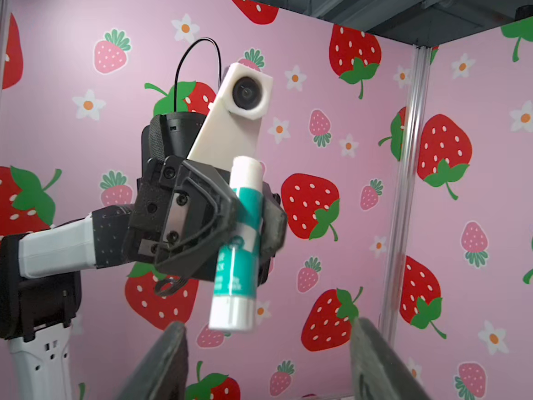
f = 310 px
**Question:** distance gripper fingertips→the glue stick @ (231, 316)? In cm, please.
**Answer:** 4 cm

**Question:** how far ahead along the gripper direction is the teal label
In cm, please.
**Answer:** 5 cm

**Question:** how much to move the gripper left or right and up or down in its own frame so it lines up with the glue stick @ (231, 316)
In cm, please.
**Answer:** 2 cm left; 3 cm down

